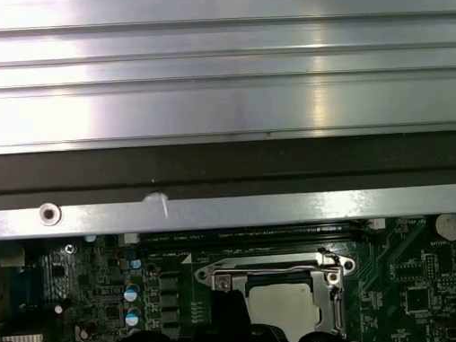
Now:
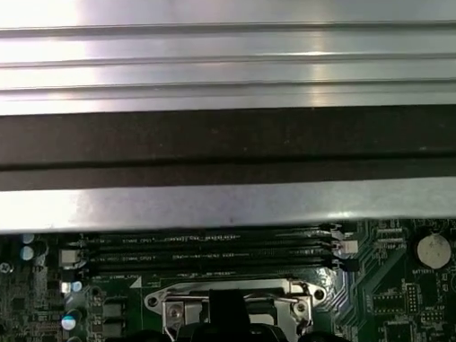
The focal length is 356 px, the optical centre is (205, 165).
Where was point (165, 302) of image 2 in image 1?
[214, 275]
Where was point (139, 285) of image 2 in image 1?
[190, 261]
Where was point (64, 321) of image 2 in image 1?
[126, 294]
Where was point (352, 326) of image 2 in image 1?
[377, 292]
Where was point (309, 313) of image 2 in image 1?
[340, 282]
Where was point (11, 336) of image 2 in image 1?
[79, 307]
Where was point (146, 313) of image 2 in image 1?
[197, 285]
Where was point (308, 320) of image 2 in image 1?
[339, 288]
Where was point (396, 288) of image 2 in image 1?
[416, 258]
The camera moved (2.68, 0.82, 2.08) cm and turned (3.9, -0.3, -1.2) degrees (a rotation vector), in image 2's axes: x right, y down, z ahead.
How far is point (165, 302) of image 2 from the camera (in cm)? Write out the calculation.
In image 1: (214, 275)
Lens distortion: small
Corrected for the turn = (214, 275) rotated by (-3.9, 0.3, 1.2) degrees = (213, 302)
Parallax in x = 213 − 165 = 48 px
Pixels from centre = 213 − 205 = 8 px
Depth = (focal length × move right − pixels from centre × move ahead) / parallax = (356 × 2.68 − 8 × 2.08) / 48 = (954.08 − 16.64) / 48 = 937.44 / 48 = 19.5 cm
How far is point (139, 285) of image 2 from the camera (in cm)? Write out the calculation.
In image 1: (190, 261)
Lens distortion: small
Corrected for the turn = (190, 261) rotated by (-3.9, 0.3, 1.2) degrees = (189, 287)
Parallax in x = 189 − 139 = 50 px
Pixels from centre = 189 − 205 = -16 px
Depth = (focal length × move right − pixels from centre × move ahead) / parallax = (356 × 2.68 − (-16) × 2.08) / 50 = (954.08 − (-33.28)) / 50 = 987.36 / 50 = 19.7 cm
